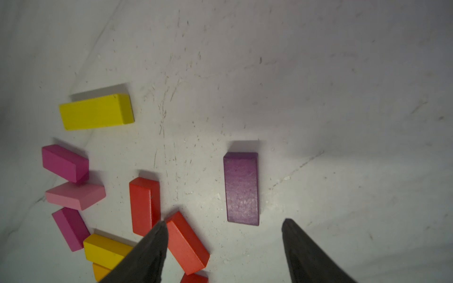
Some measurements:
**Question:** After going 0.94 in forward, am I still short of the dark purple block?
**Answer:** Yes.

